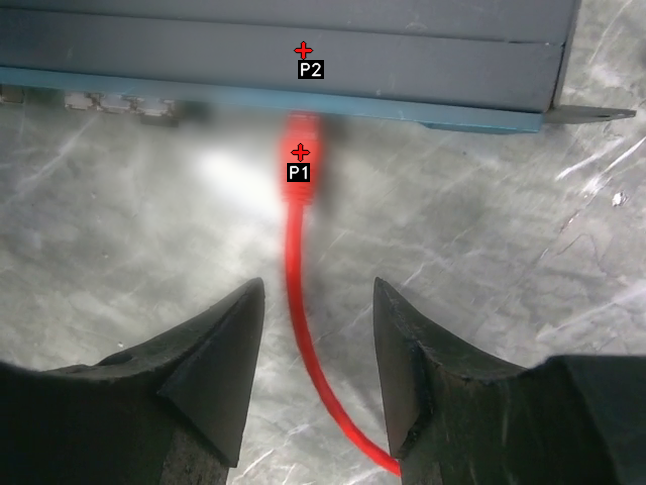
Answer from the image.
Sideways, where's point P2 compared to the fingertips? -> left: 0.2 cm
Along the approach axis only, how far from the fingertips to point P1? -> about 2.5 cm
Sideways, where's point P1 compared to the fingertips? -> left: 0.5 cm
